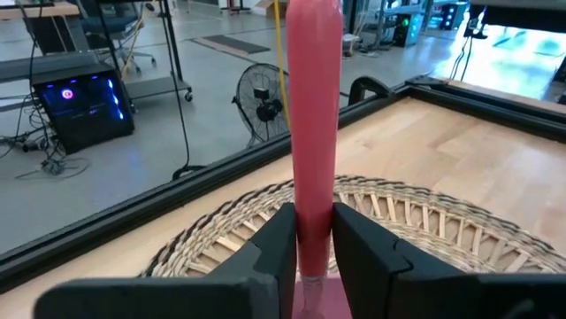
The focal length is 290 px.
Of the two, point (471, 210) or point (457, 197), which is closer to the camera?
point (471, 210)

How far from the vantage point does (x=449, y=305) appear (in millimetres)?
41

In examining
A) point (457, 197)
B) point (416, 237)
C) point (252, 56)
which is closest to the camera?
point (416, 237)

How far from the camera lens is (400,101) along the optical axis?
528mm

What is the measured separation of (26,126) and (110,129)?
2.262 ft

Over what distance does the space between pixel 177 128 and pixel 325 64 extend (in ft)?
7.685

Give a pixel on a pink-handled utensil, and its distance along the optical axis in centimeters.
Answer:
(317, 115), 7.9 centimeters

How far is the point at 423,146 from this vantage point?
1.297 ft

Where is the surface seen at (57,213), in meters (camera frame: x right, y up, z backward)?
(-1.169, -0.261, -1.450)

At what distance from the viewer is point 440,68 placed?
11.674 ft

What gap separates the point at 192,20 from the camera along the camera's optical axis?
18.009 feet

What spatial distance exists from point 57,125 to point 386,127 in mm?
2158

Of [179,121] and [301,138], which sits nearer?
[301,138]

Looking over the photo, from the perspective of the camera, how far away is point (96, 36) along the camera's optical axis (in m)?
2.930

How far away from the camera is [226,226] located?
26.5cm

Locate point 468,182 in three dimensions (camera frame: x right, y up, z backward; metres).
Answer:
(0.213, -0.023, -0.331)

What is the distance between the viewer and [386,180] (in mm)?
324

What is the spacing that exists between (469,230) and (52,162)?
7.462ft
